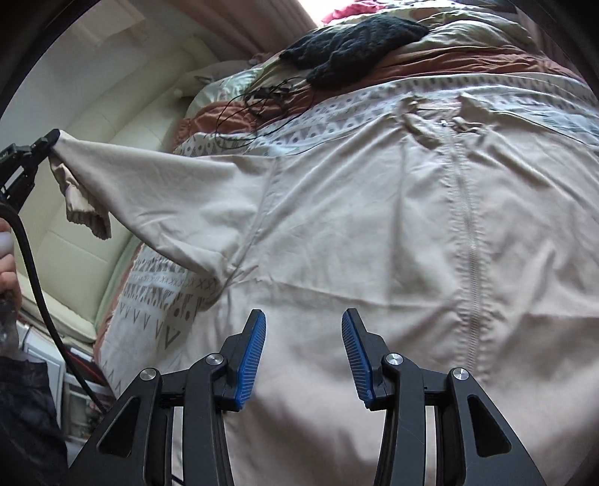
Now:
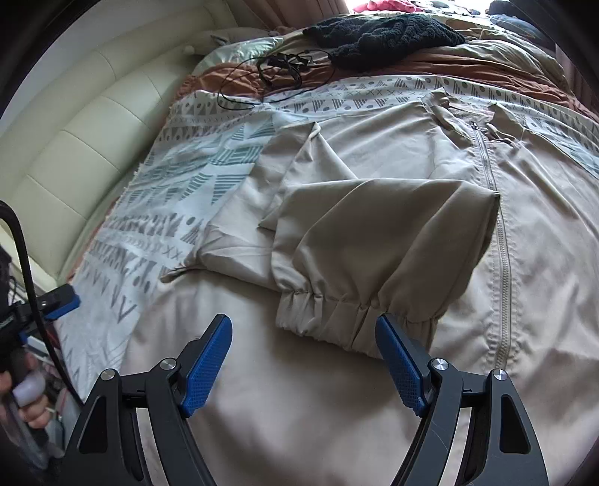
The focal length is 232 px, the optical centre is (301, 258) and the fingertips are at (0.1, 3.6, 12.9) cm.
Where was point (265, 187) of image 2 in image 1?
[273, 218]
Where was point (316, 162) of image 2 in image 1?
[310, 191]
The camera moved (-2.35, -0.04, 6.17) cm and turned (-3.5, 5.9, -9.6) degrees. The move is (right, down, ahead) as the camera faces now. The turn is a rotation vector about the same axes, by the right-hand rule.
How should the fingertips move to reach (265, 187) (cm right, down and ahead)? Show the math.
In image 1: (273, 218)
Lens distortion: too large to triangulate
Estimated depth ~ 29.4 cm
Right of the camera ~ -4.8 cm
Down from the camera ~ -9.4 cm
From the fingertips = (right, down, depth) - fingertips = (-4.8, -9.4, 29.4) - (0.1, 3.6, 12.9) = (-4.9, -13.0, 16.5) cm
Is that point where the fingertips would close? no
